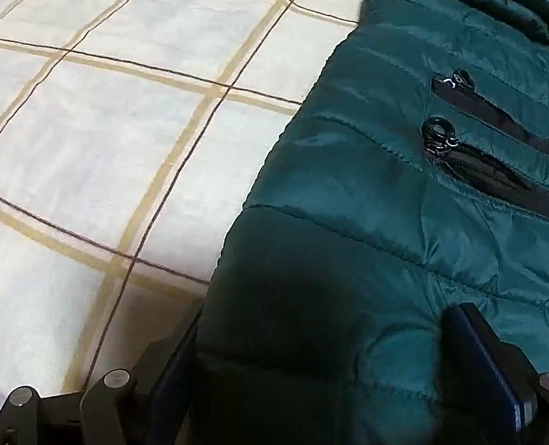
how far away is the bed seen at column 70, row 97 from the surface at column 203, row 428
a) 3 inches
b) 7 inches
b)
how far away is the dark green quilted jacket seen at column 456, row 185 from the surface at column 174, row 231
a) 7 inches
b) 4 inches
b)
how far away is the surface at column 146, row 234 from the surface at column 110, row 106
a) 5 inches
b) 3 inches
b)
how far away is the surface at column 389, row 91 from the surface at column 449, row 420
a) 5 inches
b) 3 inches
a)
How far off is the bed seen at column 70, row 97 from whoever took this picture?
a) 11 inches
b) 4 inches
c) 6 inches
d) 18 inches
c)
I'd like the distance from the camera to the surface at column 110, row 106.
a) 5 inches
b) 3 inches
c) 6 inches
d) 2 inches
c)
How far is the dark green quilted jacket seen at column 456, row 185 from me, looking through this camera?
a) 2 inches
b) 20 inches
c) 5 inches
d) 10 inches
c)
